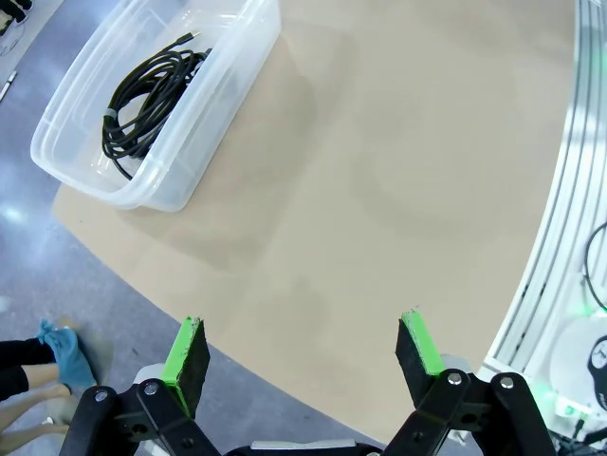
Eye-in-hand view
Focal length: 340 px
Calculate the distance from the surface at 92,341 to the surface at 266,24. Report lengths in cm.
They're about 156.7 cm apart.
I'm wondering how far the surface at 542,167 is from the surface at 327,14. Report lengths in cm.
About 34.3 cm apart.
Which has the larger depth value, the surface at 327,14 or the surface at 542,167?
My answer is the surface at 327,14.
How much further away from here is the surface at 36,289 than the surface at 364,132? Report lengths in cm.
110.3 cm.
how far is the surface at 364,132 from the surface at 36,289 in real life
Report lengths in cm.
~193.0 cm
